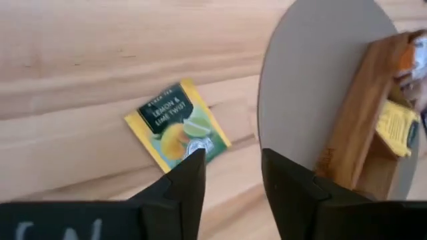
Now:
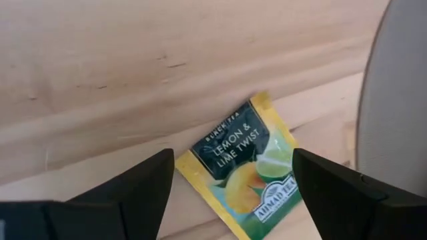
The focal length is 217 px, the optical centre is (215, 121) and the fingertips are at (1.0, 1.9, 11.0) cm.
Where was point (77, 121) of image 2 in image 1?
[57, 84]
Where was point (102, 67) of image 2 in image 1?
[78, 52]
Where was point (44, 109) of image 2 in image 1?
[35, 74]
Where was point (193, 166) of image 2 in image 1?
[138, 122]
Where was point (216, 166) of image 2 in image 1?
[155, 124]
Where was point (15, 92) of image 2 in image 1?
[15, 61]
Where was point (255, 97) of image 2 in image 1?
[183, 81]
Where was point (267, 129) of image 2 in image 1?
[191, 103]
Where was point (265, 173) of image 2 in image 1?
[190, 132]
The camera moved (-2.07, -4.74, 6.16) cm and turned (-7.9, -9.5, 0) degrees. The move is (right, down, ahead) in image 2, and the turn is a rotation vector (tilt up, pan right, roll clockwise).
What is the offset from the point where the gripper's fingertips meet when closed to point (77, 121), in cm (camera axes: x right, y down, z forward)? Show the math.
In image 1: (57, 84)
Lens distortion: small
Corrected for the turn = (57, 84) rotated by (7.9, 9.5, 0) degrees = (103, 58)
Parallax in y = 58 - 121 = -63 px
Pixels from centre = 58 - 121 = -63 px
Depth = (focal length * move down - pixels from centre * move ahead) / parallax = (217 * (-4.74) - (-63) * 6.16) / (-63) = (-1028.58 - (-388.08)) / (-63) = -640.5 / (-63) = 10.2 cm
Right of the camera = (x - centre x) * depth / focal length = (77 - 215) * 10.2 / 217 = -6.5 cm
Down from the camera = (y - centre y) * depth / focal length = (121 - 121) * 10.2 / 217 = 0.0 cm
From the fingertips = (right, down, depth) - fingertips = (-6.5, 0.0, 10.2) - (1.0, 1.9, 11.0) = (-7.5, -1.9, -0.8) cm
If I closed now, would that point be between the fingertips? no
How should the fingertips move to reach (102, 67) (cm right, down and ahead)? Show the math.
In image 1: (78, 52)
Lens distortion: small
Corrected for the turn = (78, 52) rotated by (7.9, 9.5, 0) degrees = (118, 25)
Parallax in y = 25 - 67 = -42 px
Pixels from centre = 25 - 121 = -96 px
Depth = (focal length * move down - pixels from centre * move ahead) / parallax = (217 * (-4.74) - (-96) * 6.16) / (-42) = (-1028.58 - (-591.36)) / (-42) = -437.22 / (-42) = 10.4 cm
Right of the camera = (x - centre x) * depth / focal length = (102 - 215) * 10.4 / 217 = -5.4 cm
Down from the camera = (y - centre y) * depth / focal length = (67 - 121) * 10.4 / 217 = -2.6 cm
From the fingertips = (right, down, depth) - fingertips = (-5.4, -2.6, 10.4) - (1.0, 1.9, 11.0) = (-6.4, -4.5, -0.6) cm
If I closed now, would that point be between the fingertips? no
